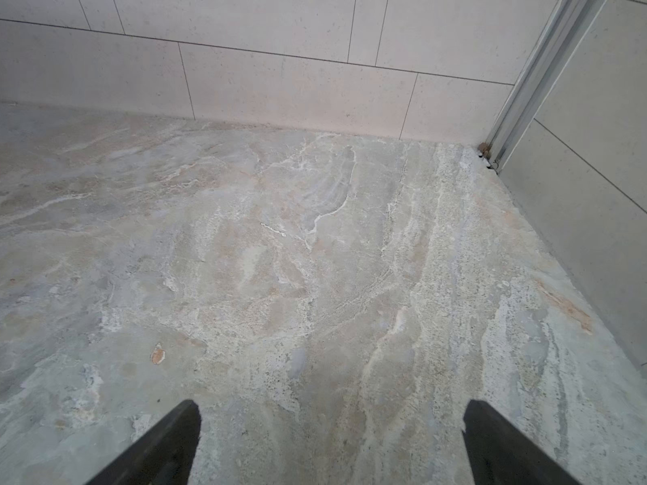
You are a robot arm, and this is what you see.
[request] Could you tell me how far apart the surface at <410, 357> and the surface at <282, 251> really are in m? Format: JSON
[reply] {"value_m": 0.128}
[request] Estimate how far from the lens the surface at <618, 34> is. (in m) Format: JSON
[reply] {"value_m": 0.268}
[request] As seen in the photo, which lies farther from the camera: the surface at <438, 331> or the surface at <508, 454>? Format: JSON
[reply] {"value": "surface at <438, 331>"}
